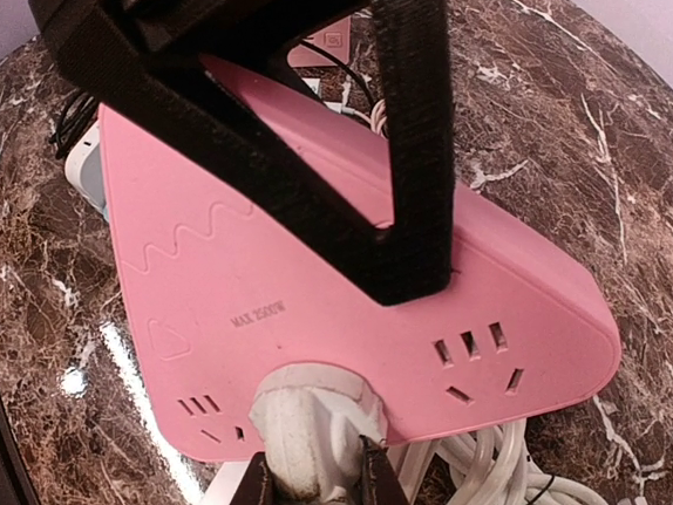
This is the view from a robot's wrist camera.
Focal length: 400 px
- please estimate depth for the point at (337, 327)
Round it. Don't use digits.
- Nine centimetres.
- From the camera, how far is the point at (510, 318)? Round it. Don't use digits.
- Eight centimetres.
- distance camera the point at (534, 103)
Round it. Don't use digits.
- Thirty centimetres.
